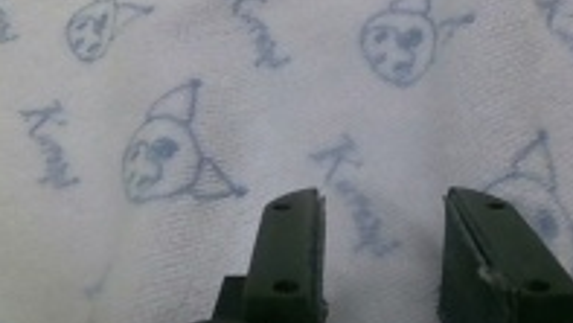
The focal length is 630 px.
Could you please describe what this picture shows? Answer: A pale cloth printed with blue lettering and cartoon faces in pointed hats fills the view, with two dark gripper fingers at the bottom edge.
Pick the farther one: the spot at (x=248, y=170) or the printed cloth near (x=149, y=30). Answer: The printed cloth near (x=149, y=30)
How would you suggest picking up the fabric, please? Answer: Gently pinch a raised fold.
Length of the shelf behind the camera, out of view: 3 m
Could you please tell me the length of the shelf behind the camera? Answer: It is 3 m.
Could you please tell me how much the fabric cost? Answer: I'm sorry, the photo can't tell me its price.
